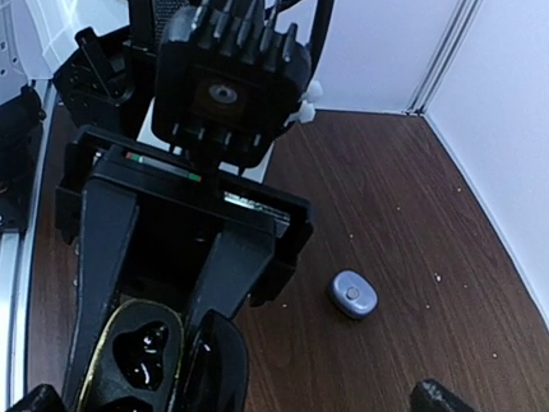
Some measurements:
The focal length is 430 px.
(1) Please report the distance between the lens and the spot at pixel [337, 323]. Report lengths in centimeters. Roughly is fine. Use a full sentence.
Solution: The z-distance from the camera to the spot at pixel [337, 323] is 50cm.
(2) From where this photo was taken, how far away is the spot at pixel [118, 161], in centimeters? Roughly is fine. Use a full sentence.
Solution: Along the camera's viewing axis, the spot at pixel [118, 161] is 15cm out.
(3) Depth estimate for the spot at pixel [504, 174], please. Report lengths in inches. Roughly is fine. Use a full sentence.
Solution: The spot at pixel [504, 174] appears at a camera distance of 27in.
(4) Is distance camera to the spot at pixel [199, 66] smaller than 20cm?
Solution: yep
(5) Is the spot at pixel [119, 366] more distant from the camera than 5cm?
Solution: yep
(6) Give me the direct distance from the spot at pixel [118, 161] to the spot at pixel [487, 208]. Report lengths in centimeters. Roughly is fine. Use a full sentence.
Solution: The spot at pixel [118, 161] and the spot at pixel [487, 208] sit about 71cm from each other.
